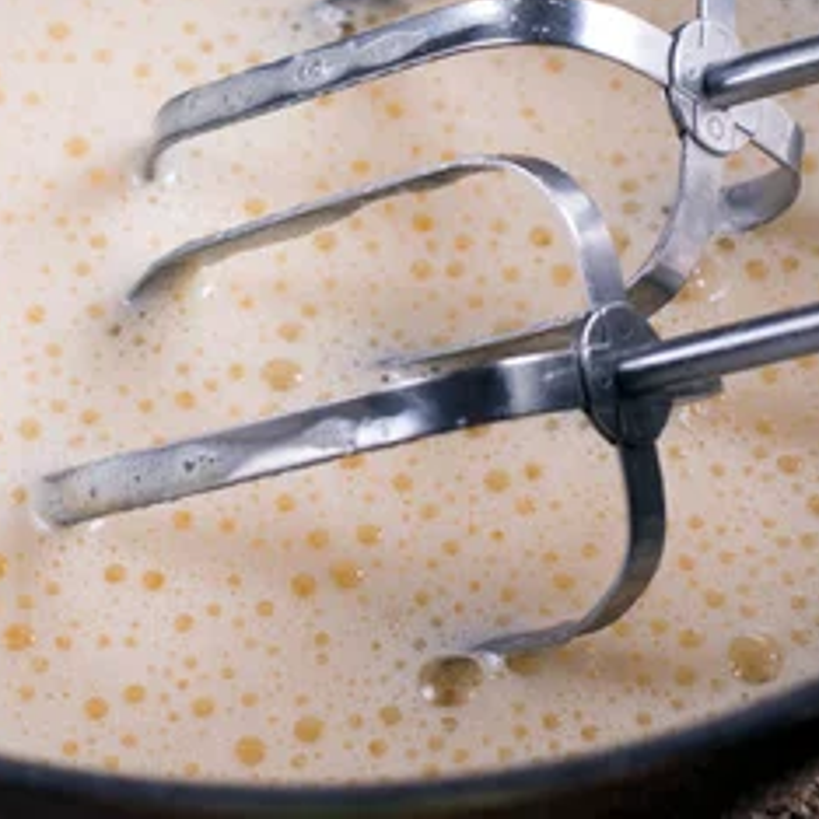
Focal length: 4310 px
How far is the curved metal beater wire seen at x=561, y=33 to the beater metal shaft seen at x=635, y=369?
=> The direct distance between the curved metal beater wire seen at x=561, y=33 and the beater metal shaft seen at x=635, y=369 works out to 5.3 centimeters.
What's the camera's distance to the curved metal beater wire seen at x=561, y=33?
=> Relative to the camera, the curved metal beater wire seen at x=561, y=33 sits at a depth of 49.0 centimeters.
